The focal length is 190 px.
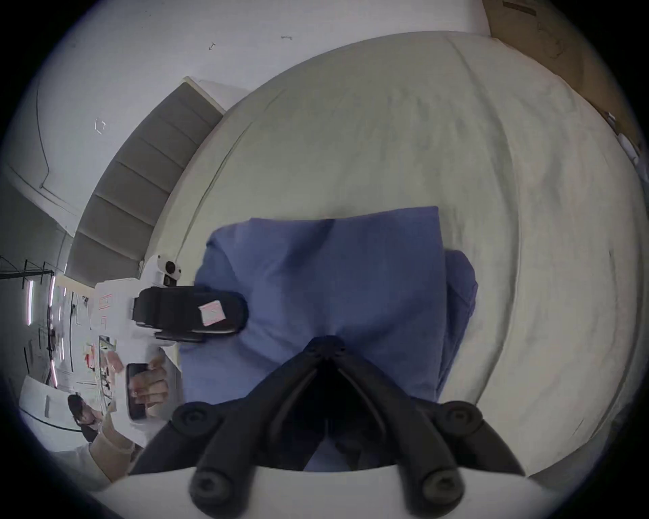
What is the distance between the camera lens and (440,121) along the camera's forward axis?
0.144 metres

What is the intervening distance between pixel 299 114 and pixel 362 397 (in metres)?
0.385

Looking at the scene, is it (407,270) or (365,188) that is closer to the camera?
(407,270)

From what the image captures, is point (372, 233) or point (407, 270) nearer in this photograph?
point (407, 270)

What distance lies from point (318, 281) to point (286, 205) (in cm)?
9.6

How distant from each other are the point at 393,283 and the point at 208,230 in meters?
0.286

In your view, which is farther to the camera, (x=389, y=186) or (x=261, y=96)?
(x=261, y=96)

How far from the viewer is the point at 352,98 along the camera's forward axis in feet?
0.749

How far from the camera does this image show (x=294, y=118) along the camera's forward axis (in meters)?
0.280

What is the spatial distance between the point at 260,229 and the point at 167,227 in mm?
494

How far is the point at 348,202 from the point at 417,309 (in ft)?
0.340

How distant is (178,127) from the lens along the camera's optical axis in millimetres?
617

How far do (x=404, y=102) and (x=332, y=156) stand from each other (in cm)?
12.9

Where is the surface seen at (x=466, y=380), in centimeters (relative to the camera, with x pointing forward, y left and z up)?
(7.9, -8.5, -7.2)

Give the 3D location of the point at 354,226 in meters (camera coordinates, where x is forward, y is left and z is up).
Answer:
(0.149, -0.024, 0.026)

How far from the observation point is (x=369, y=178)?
160mm

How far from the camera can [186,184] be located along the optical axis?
1.645 ft

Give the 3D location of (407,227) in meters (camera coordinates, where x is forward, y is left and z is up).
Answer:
(0.130, -0.060, 0.024)

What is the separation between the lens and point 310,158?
0.686 feet

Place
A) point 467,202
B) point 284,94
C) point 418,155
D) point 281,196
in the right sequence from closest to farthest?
1. point 467,202
2. point 418,155
3. point 281,196
4. point 284,94

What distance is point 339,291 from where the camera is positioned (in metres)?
0.143

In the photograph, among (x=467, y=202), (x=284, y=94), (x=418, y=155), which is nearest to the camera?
(x=467, y=202)

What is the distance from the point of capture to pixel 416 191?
0.444ft
